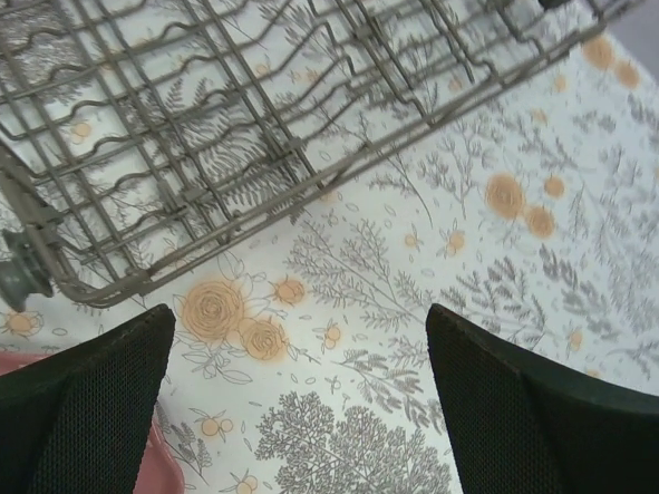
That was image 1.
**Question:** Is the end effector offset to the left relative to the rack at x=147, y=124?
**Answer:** no

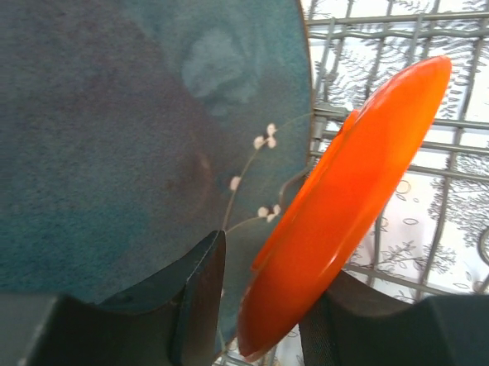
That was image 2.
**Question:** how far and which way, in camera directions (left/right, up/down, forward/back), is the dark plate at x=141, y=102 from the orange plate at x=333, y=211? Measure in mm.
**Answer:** 65 to the left, then 40 up, then 35 forward

